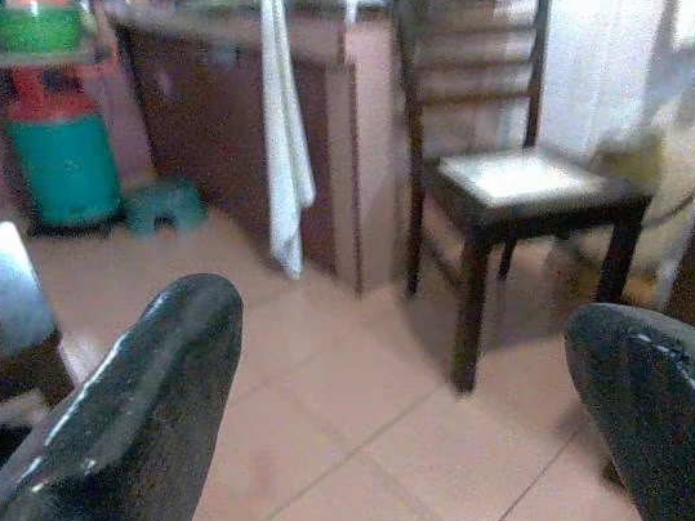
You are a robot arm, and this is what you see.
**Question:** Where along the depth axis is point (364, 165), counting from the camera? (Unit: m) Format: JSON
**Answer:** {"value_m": 1.237}

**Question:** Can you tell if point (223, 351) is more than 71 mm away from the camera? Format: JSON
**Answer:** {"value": true}

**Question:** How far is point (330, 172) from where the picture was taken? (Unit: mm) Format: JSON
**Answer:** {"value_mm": 1290}

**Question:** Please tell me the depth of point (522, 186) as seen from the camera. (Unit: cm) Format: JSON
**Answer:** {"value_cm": 102.0}

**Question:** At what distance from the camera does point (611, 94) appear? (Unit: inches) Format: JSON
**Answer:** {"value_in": 50.4}

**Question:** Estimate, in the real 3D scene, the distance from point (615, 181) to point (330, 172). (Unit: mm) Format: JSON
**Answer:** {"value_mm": 636}

